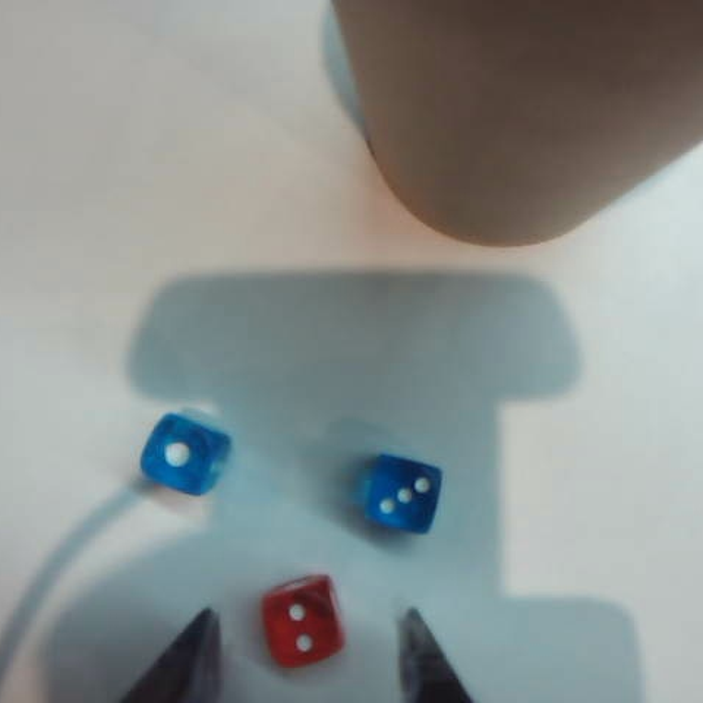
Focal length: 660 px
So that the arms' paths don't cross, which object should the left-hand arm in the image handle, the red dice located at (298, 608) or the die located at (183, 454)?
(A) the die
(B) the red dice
A
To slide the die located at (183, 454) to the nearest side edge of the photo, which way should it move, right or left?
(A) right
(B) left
B
